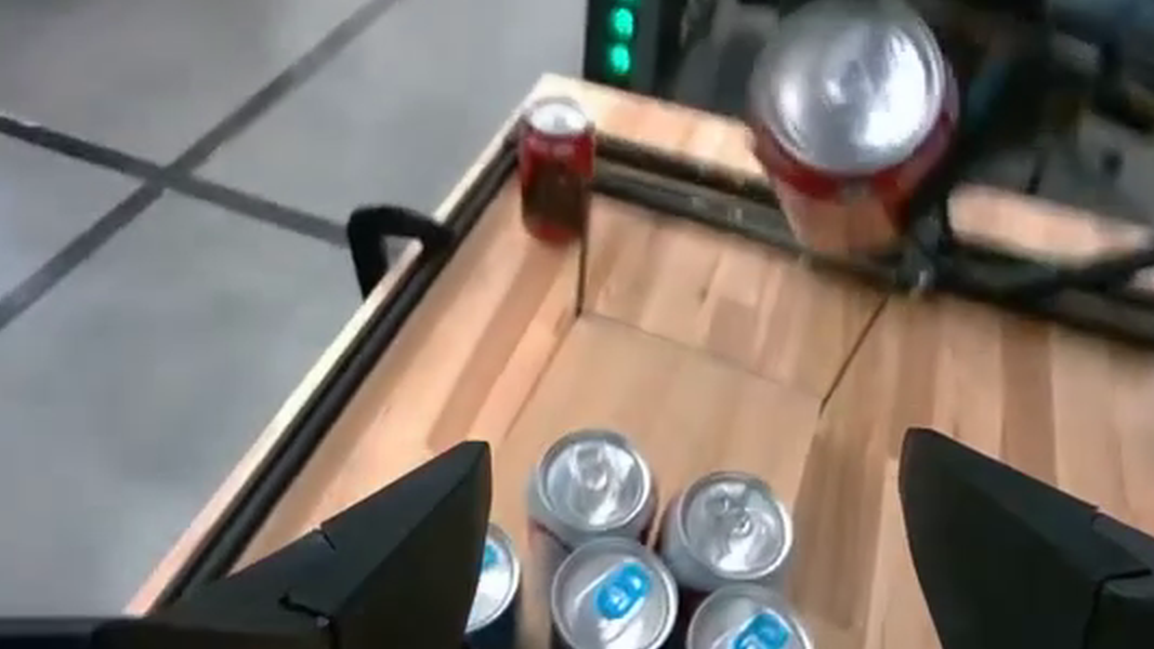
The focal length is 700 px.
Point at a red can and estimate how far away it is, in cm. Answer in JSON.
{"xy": [555, 130], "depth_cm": 57.4}
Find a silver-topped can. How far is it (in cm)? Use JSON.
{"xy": [728, 526], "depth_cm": 32.2}
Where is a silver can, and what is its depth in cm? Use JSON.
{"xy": [613, 595], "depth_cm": 28.6}
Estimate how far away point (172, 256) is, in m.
1.750
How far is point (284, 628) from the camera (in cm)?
5.6
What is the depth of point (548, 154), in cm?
58.1
